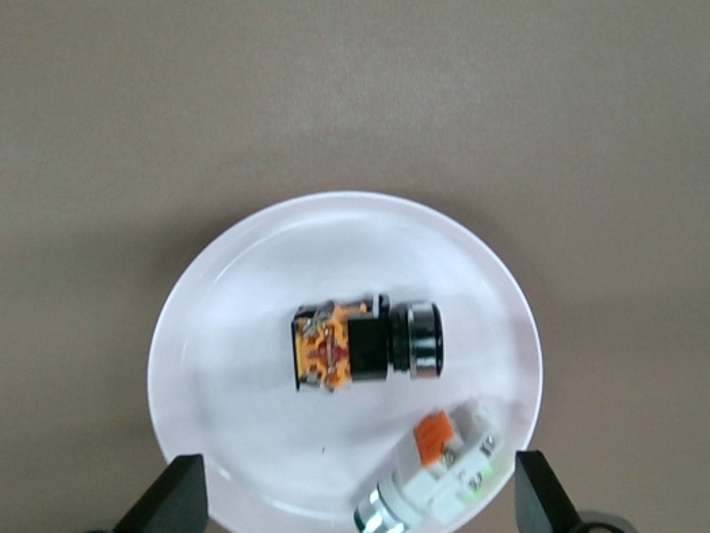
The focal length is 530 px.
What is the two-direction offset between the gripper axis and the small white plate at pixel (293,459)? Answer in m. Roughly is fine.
0.04 meters left and 0.05 meters down
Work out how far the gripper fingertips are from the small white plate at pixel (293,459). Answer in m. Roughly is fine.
approximately 0.11 meters
